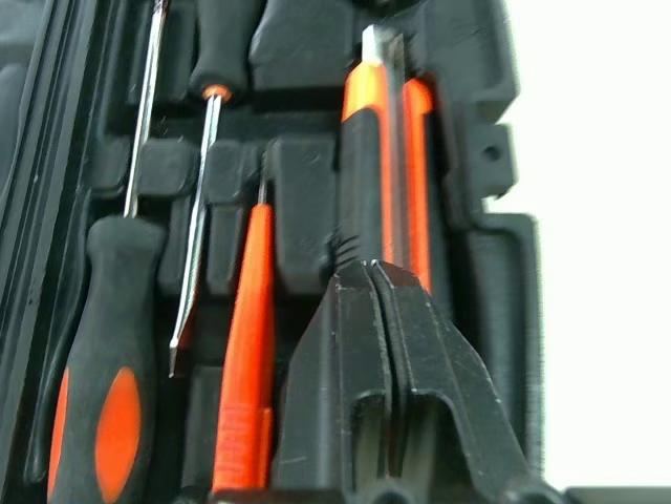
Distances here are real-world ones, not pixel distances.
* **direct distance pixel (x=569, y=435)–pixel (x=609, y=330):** 3.5 centimetres.
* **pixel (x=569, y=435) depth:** 12.5 centimetres.
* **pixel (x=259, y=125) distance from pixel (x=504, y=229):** 9.2 centimetres.
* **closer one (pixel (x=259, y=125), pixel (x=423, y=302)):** Pixel (x=423, y=302).
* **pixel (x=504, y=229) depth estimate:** 11.2 centimetres.
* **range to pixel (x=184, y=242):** 13.0 centimetres.
